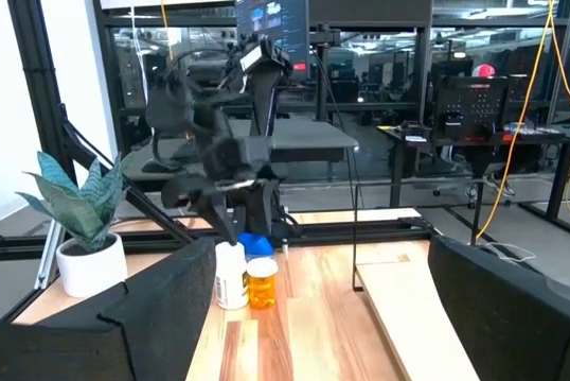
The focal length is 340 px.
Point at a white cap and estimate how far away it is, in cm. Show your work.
Location: (263, 266)
Edges: (247, 267), (277, 267)
Size in the image = 277 - 247 = 30 px
True size ~ 4.4 cm
Distance from the camera = focal length * true size / size in the image = 340 * 4.4 / 30 = 49.9 cm
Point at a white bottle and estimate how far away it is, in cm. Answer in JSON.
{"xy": [230, 254], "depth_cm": 49.7}
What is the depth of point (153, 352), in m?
0.07
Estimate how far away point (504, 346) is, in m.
0.07
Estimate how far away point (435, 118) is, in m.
2.24
